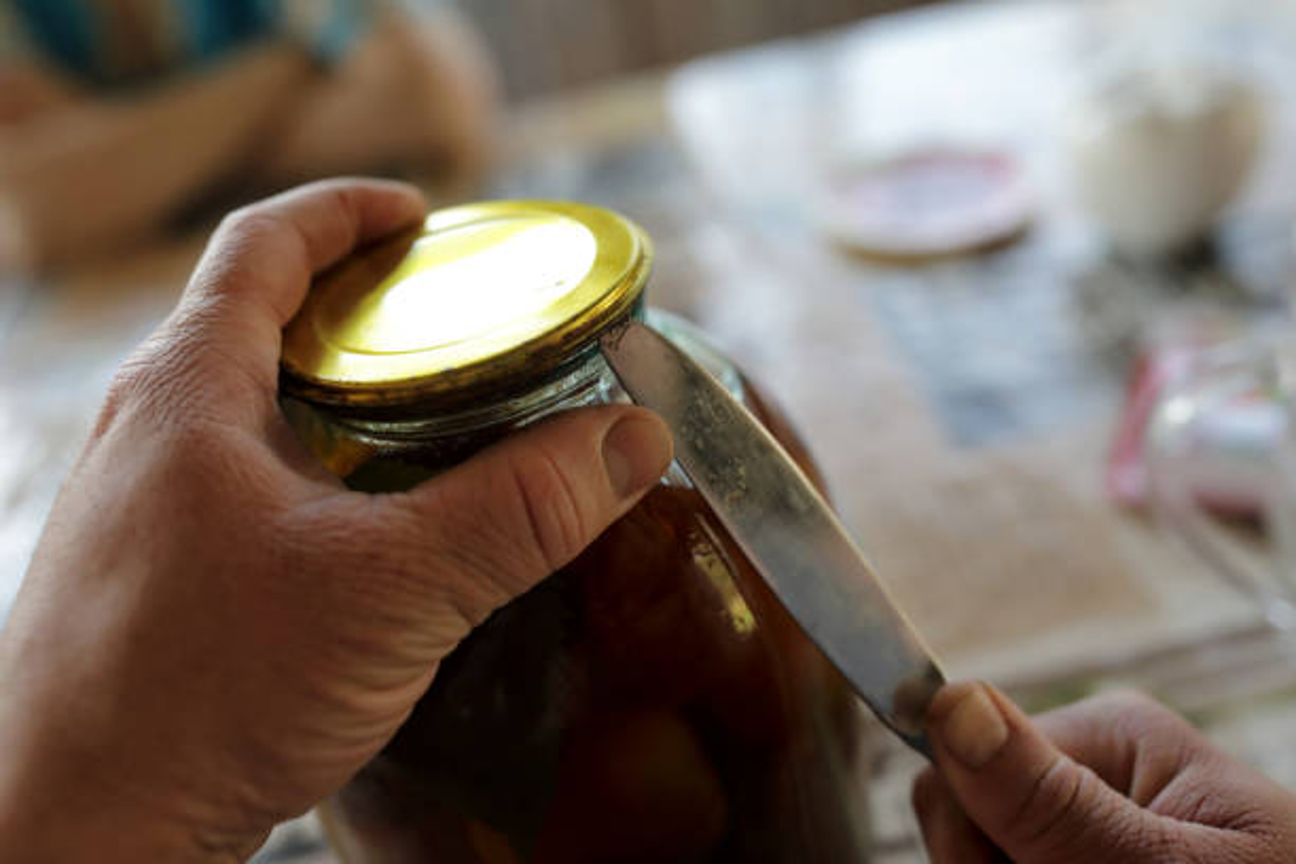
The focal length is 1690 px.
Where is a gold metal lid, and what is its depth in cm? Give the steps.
Position in the image: (464, 303)
Edges: (282, 363), (646, 244)
Apparent size = sqrt((646 - 282)**2 + (363 - 244)**2) = 383 px
Actual size ~ 8.4 cm
Distance from the camera = focal length * actual size / apparent size = 1690 * 8.4 / 383 = 37.1 cm
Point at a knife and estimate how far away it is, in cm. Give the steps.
Position in the image: (782, 528)
Edges: (625, 325), (930, 752)
Apparent size = sqrt((930 - 625)**2 + (752 - 325)**2) = 525 px
Actual size ~ 11.1 cm
Distance from the camera = focal length * actual size / apparent size = 1690 * 11.1 / 525 = 35.7 cm
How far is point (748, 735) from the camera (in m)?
0.389
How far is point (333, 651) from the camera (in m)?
0.332
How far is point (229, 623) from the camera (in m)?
0.327
